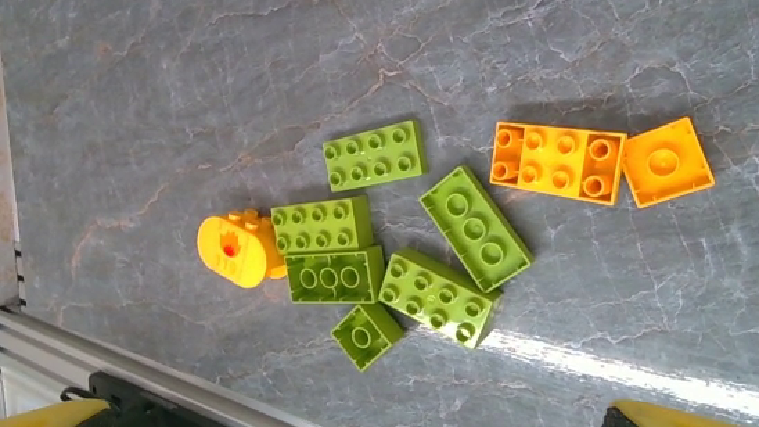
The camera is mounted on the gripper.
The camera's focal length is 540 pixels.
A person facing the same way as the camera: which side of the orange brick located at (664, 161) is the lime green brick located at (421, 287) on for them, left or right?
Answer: left
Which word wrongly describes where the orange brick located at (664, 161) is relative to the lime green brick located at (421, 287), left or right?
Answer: left
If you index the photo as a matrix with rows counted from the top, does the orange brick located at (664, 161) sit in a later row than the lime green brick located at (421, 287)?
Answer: no
